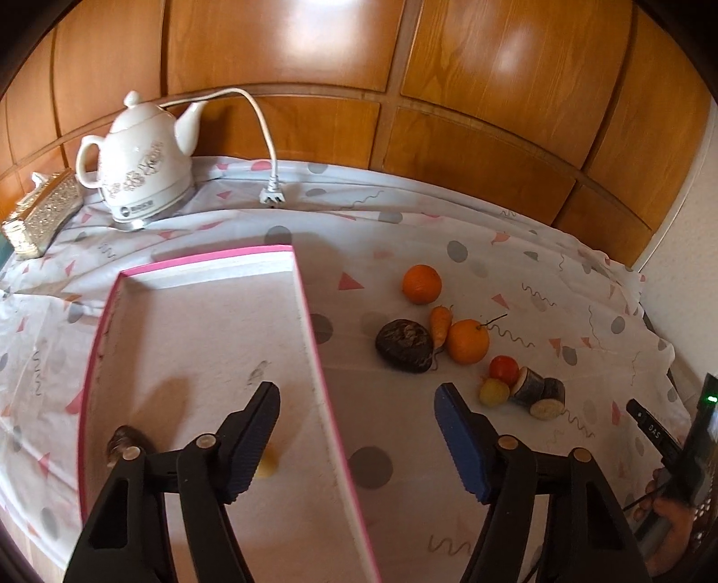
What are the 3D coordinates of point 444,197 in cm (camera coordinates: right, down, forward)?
(14.4, -18.8, 40.8)

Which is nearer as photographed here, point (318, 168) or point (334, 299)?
point (334, 299)

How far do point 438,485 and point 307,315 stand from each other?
15.7cm

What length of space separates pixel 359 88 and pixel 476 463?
1.445 feet

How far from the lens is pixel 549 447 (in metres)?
0.191

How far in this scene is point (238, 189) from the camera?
360 millimetres

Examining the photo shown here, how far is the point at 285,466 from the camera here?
0.154 metres

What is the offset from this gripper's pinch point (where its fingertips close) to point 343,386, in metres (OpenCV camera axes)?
(-0.010, 0.020, 0.072)

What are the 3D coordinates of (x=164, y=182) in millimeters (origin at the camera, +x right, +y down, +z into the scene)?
(-259, -176, 274)

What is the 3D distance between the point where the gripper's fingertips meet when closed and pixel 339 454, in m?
0.049

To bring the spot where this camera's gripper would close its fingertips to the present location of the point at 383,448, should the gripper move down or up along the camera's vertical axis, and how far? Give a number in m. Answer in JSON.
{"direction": "down", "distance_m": 0.060}

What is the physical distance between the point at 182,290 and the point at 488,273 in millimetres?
356

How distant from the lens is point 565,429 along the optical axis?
204 millimetres

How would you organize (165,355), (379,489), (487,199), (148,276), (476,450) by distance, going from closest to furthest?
(476,450) < (379,489) < (165,355) < (148,276) < (487,199)

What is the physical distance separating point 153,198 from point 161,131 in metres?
0.095

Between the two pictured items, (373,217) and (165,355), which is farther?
(373,217)

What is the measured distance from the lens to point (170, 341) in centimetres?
19.4

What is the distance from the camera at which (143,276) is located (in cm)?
21.0

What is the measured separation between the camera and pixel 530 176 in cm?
37.7

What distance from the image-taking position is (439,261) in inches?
12.69

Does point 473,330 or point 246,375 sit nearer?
point 246,375

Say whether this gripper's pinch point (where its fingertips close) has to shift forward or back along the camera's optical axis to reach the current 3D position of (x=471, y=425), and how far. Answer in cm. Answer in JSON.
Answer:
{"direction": "back", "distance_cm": 5.0}

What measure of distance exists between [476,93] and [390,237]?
27.7 centimetres

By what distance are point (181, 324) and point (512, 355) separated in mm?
322

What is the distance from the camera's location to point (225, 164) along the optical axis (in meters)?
0.365

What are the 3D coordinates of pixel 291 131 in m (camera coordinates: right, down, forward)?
(-0.101, -0.283, 0.353)

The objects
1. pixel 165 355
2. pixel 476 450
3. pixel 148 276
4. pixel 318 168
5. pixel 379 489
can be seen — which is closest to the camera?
pixel 476 450
